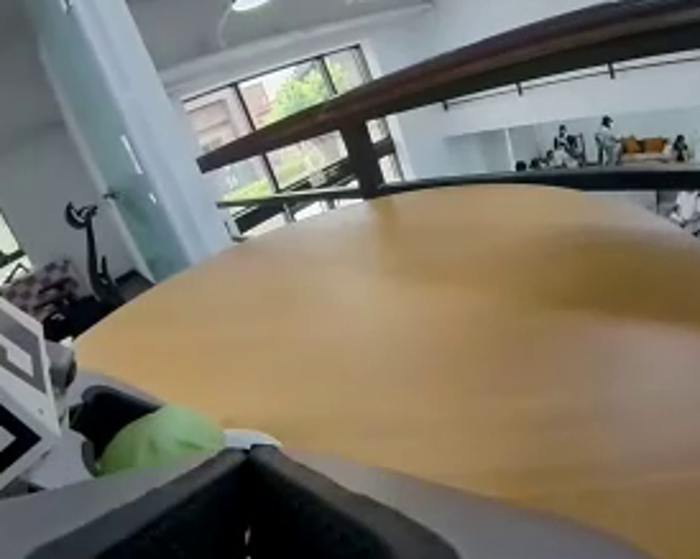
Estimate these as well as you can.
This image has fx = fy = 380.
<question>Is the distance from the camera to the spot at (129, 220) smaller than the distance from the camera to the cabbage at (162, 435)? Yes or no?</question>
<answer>no</answer>
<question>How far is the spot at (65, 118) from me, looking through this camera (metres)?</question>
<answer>about 2.97 meters</answer>
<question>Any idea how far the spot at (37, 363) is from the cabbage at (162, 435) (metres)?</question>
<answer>about 0.09 meters</answer>
